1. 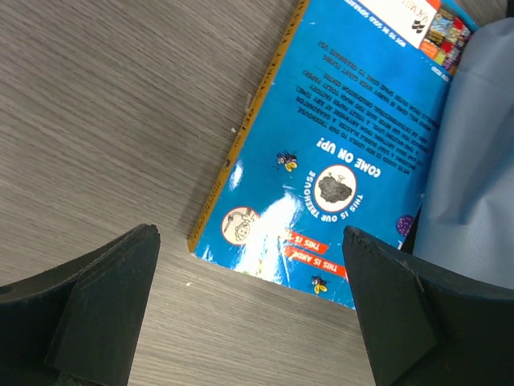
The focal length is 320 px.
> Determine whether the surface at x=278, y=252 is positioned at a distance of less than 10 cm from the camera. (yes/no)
No
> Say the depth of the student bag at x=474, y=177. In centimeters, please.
18.2 cm from the camera.
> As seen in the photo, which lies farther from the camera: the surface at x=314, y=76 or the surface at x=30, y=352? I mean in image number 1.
The surface at x=314, y=76, I'd say.
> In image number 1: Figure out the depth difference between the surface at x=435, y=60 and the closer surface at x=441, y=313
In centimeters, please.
Looks like 11.6 cm.
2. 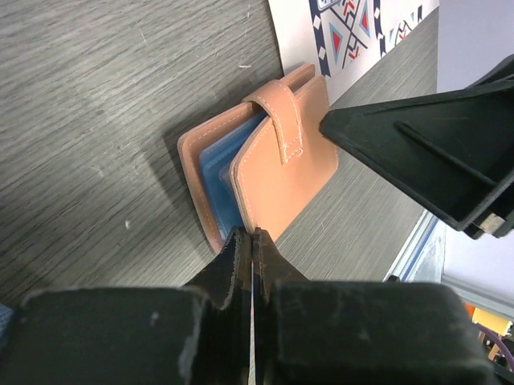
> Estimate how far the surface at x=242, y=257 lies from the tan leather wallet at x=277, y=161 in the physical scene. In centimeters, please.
Close to 6.3 cm.
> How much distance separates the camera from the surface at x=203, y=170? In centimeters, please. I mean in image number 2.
13.5 cm from the camera.
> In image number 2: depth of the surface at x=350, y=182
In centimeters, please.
It's about 27.1 cm away.
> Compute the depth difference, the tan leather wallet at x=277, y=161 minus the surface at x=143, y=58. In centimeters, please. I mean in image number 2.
About 2.9 cm further away.
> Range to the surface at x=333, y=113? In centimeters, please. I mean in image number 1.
I'd say 17.8 cm.
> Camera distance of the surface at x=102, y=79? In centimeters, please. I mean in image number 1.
That's 15.8 cm.
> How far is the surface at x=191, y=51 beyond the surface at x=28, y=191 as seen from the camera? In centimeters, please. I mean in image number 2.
My estimate is 3.0 cm.
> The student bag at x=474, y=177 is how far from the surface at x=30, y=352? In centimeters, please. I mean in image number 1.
I get 21.4 cm.
